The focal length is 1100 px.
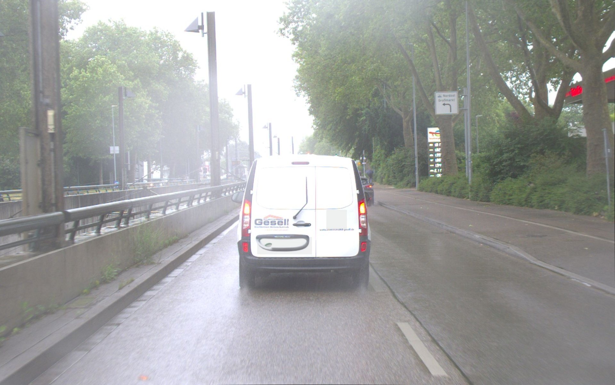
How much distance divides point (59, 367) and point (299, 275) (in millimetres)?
5114

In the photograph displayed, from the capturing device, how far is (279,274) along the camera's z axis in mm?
13657

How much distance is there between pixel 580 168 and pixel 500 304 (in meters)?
25.8

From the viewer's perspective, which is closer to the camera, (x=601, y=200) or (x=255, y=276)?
(x=255, y=276)

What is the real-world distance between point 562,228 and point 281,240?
14.2m

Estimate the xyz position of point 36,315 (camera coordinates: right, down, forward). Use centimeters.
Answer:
(-246, 115, 1001)

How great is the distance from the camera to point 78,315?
11.1 metres

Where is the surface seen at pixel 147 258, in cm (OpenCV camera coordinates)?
(-241, 107, 1680)

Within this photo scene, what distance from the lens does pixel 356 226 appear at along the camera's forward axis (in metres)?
13.7

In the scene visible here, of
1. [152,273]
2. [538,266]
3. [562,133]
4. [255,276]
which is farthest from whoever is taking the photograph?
[562,133]

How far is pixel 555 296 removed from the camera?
13.9 metres

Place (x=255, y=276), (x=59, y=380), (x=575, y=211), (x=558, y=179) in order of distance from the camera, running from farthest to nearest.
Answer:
(x=558, y=179)
(x=575, y=211)
(x=255, y=276)
(x=59, y=380)

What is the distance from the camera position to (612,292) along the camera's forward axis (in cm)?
1450

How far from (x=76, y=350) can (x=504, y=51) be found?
193 ft

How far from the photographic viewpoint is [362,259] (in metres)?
13.7

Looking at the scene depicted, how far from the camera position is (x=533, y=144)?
4572 cm

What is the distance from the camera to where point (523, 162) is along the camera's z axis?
45036 millimetres

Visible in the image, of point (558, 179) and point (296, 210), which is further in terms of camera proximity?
point (558, 179)

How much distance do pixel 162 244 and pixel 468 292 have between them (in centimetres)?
543

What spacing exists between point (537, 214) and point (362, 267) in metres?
20.9

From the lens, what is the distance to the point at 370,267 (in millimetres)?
13616

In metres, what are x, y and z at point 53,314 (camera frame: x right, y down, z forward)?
(-2.44, 1.21, 10.62)

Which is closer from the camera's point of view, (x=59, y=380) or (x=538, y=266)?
(x=59, y=380)
